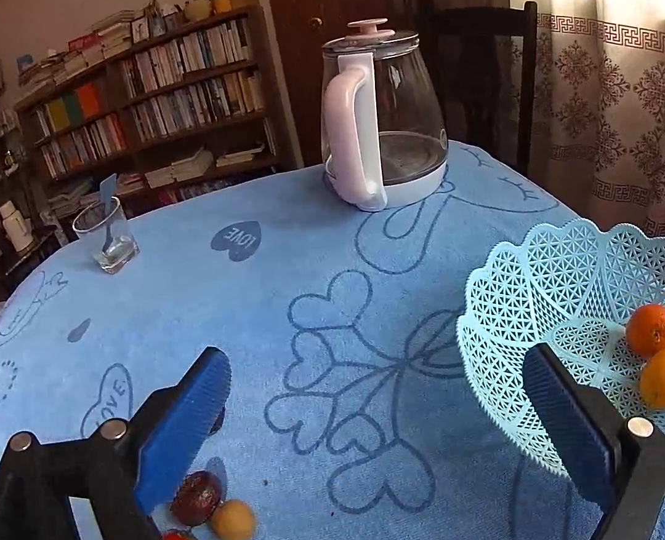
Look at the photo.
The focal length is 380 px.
### In three-dimensional space, how far apart are the spot at (422, 375) and the spot at (644, 331)?
~16.3 cm

### I want to know how far the spot at (527, 66) is from the camera.
~89.1 cm

### How much distance lies between the spot at (527, 74) and the spot at (315, 66), point to point?
~118.3 cm

### is the spot at (422, 375) more distant from the lens than the spot at (527, 74)
(yes/no)
no

